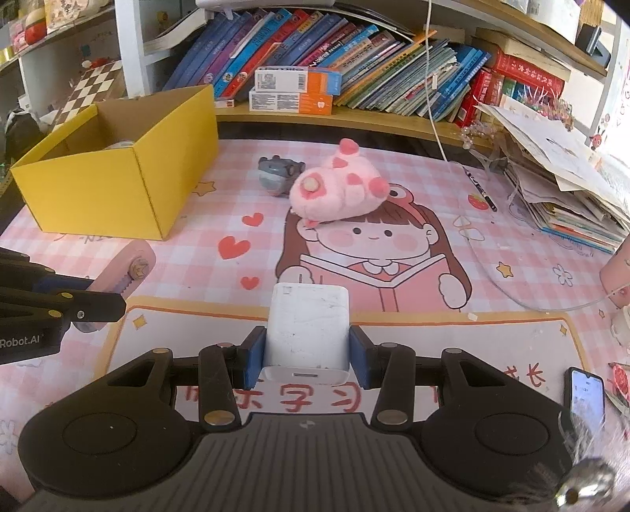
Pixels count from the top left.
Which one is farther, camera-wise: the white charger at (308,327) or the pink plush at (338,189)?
The pink plush is further.

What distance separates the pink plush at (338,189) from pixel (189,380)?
I'd say 24.4 centimeters.

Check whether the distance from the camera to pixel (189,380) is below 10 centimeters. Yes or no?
Yes

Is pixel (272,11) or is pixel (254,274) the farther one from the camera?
My answer is pixel (272,11).

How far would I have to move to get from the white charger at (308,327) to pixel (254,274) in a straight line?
It comes to 15.4 centimeters.

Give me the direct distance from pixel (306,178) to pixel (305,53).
I'd say 31.5 centimeters.

